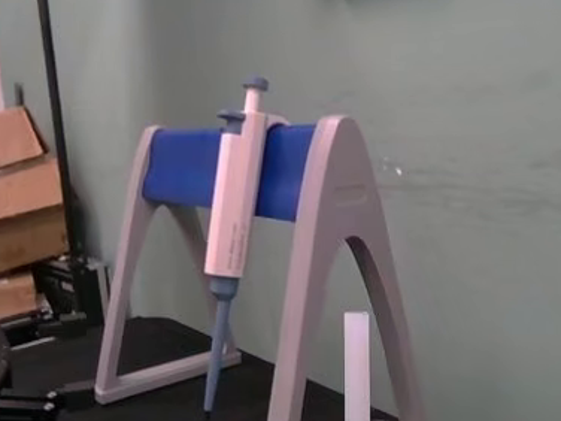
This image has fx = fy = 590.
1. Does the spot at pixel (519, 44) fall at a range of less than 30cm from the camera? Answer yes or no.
no
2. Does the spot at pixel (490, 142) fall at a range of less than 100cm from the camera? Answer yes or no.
yes
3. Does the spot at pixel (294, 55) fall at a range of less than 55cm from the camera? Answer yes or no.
no
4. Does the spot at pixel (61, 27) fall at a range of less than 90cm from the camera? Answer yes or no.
no
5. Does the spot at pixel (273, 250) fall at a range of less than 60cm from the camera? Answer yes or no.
no
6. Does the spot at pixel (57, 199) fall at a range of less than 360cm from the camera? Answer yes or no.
yes
